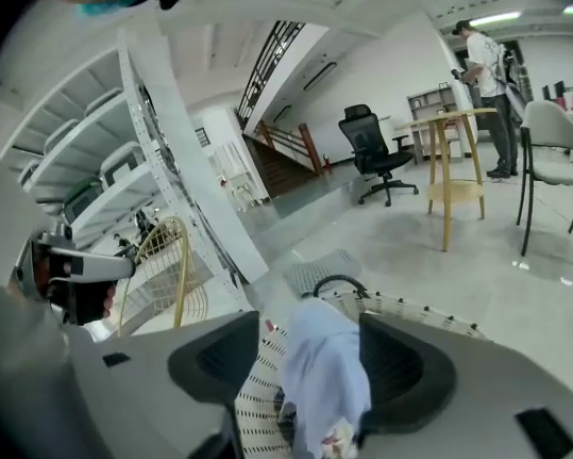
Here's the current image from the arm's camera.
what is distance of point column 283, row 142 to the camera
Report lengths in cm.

Approximately 471.0 centimeters.

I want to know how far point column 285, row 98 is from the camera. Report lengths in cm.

Approximately 424.3 centimeters.

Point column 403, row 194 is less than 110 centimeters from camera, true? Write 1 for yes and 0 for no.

0

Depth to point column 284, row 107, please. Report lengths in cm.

Approximately 458.4 centimeters.

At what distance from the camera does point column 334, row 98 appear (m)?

Approximately 3.360 meters.

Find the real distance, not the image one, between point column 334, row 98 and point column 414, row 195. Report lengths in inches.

Approximately 140.4 inches.

